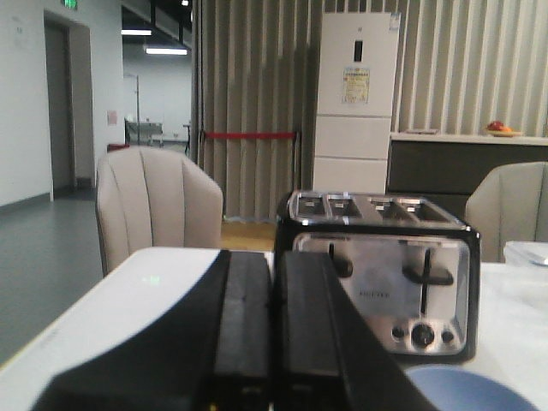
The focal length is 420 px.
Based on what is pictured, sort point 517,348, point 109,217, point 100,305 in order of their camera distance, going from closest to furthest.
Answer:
1. point 517,348
2. point 100,305
3. point 109,217

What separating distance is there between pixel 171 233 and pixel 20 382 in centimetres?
124.5

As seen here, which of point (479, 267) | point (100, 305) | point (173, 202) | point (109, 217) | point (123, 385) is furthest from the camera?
point (173, 202)

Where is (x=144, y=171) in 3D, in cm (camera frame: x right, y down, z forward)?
(-51.0, -5.8, 164.4)

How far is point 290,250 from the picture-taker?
522 mm

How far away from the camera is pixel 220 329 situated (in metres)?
0.081

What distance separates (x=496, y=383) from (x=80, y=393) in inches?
18.09

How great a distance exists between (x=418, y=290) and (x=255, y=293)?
0.470 meters

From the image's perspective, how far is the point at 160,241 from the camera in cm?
169.2

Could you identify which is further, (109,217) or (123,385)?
(109,217)

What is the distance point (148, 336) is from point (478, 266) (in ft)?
1.709

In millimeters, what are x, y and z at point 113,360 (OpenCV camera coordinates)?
(-25, 27, 66)

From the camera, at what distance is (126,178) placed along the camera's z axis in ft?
5.133

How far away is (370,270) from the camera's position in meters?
0.518

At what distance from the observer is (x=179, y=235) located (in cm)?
173.3

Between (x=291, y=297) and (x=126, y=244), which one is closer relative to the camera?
(x=291, y=297)

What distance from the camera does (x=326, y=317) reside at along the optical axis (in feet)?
0.283

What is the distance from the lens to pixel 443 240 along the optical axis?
1.658ft

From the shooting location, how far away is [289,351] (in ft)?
0.247

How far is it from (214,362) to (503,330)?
68.7 cm

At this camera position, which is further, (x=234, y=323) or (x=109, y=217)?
(x=109, y=217)

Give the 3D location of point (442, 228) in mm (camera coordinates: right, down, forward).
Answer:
(204, 51, 515)

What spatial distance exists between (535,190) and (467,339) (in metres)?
1.427
